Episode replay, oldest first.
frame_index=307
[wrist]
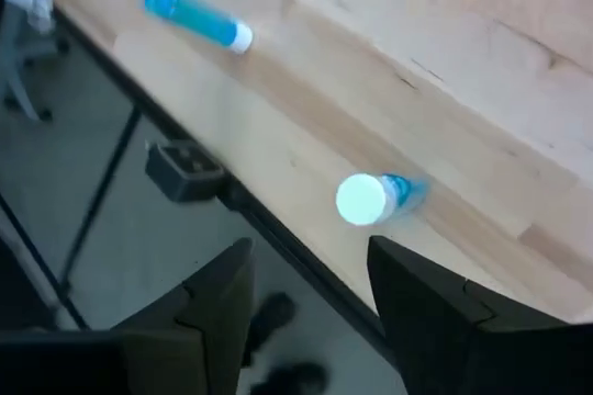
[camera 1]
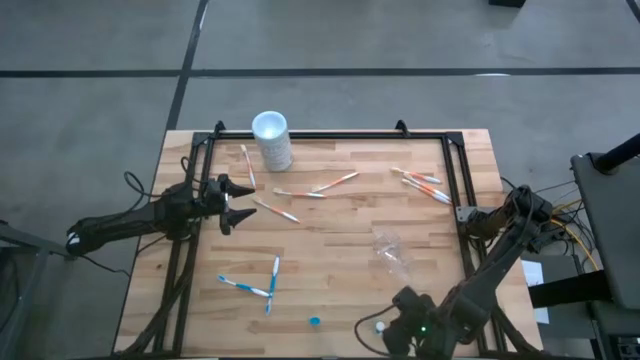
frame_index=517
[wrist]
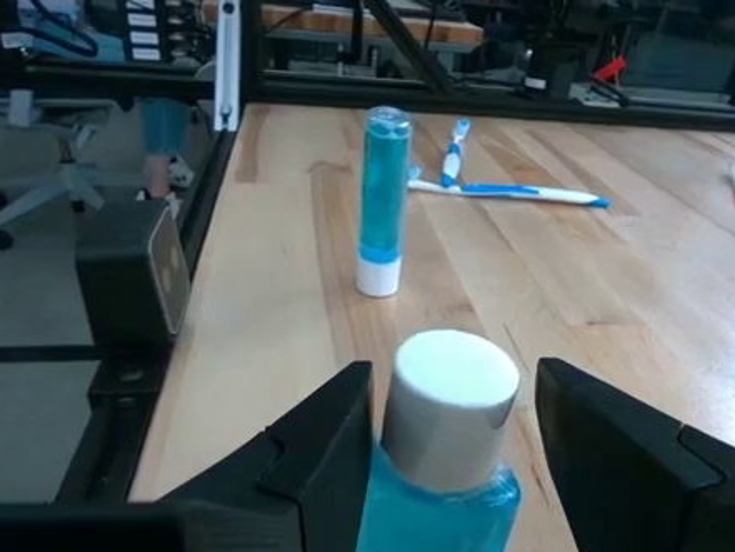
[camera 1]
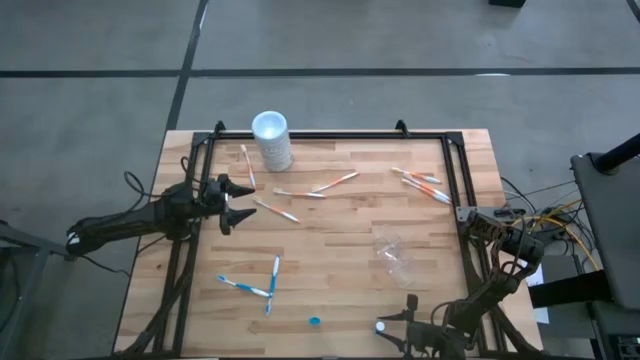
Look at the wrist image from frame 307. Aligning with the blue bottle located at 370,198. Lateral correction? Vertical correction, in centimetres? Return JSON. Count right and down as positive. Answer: {"right_cm": 2.6, "down_cm": -0.1}
